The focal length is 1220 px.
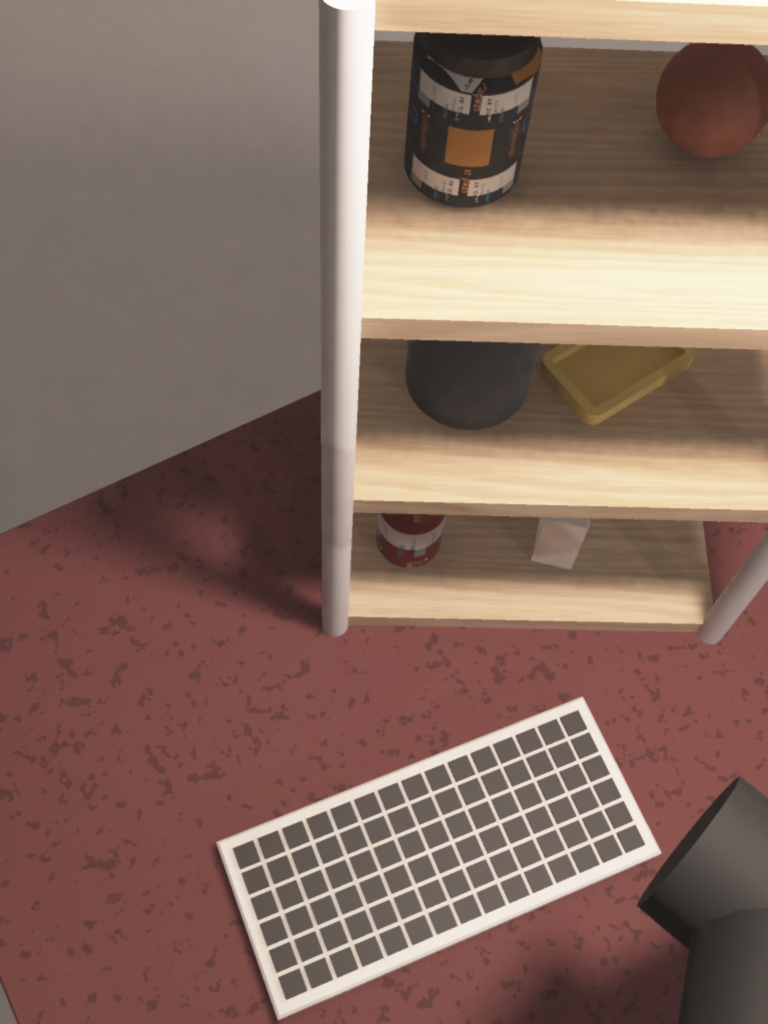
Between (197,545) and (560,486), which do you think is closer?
(560,486)

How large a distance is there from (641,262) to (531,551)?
0.397 m

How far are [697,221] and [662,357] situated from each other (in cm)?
20.4

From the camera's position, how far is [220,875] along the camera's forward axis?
0.895 metres

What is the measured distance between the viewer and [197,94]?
2.241 m

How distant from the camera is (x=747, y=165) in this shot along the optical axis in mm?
680

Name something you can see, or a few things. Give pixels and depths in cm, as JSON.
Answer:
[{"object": "keyboard", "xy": [432, 855], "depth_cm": 89.3}, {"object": "jar", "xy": [469, 114], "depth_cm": 59.1}]

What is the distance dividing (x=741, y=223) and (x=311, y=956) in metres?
0.561

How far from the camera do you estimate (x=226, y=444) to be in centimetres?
106.2

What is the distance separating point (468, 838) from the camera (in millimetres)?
898

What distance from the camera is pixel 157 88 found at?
7.359 ft

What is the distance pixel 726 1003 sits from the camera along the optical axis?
0.529 m

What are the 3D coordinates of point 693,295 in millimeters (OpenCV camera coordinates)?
(161, -113, 637)

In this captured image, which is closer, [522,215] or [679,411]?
[522,215]

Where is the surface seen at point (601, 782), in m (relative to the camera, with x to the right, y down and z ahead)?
(0.164, 0.204, 0.922)

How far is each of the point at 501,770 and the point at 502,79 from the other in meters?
0.530

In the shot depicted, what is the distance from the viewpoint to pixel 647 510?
809mm

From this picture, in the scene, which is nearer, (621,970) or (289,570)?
(621,970)
